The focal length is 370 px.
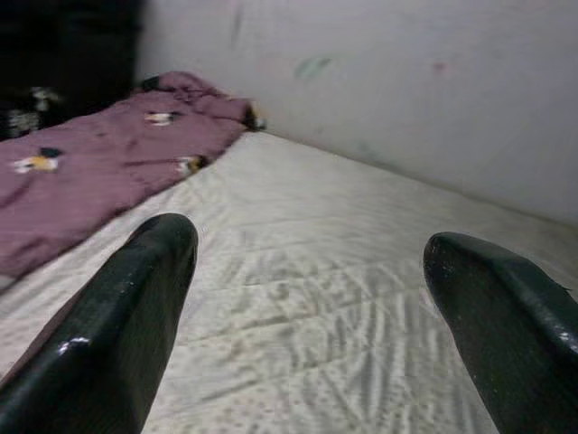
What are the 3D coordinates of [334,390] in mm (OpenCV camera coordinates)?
(58, 242, 505)

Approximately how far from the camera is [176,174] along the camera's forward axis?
924 millimetres

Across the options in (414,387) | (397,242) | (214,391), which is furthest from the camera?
(397,242)

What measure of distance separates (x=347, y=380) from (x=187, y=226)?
1.637ft

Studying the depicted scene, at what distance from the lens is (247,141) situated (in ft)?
4.256

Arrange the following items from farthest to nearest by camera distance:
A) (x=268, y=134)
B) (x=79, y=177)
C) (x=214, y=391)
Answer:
(x=268, y=134) → (x=79, y=177) → (x=214, y=391)

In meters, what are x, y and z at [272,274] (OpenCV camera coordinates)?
(-0.038, 0.111, 0.691)

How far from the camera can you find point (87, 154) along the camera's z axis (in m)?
0.889

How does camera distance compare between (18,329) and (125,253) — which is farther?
(18,329)

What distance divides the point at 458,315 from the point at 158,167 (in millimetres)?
918

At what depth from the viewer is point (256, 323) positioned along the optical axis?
0.579 m

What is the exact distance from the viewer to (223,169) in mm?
1047

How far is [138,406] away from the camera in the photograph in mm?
69

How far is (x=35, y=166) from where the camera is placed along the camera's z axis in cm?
81.8

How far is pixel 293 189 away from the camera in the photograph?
1041 mm

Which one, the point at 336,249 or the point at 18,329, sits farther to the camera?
the point at 336,249

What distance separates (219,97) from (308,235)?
80.8 cm

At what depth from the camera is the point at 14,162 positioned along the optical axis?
817 mm

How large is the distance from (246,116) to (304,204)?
540mm

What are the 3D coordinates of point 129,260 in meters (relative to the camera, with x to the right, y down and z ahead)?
(-0.032, 0.009, 0.071)

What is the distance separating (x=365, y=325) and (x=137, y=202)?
0.536m

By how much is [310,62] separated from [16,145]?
931mm

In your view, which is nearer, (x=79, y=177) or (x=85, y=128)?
(x=79, y=177)
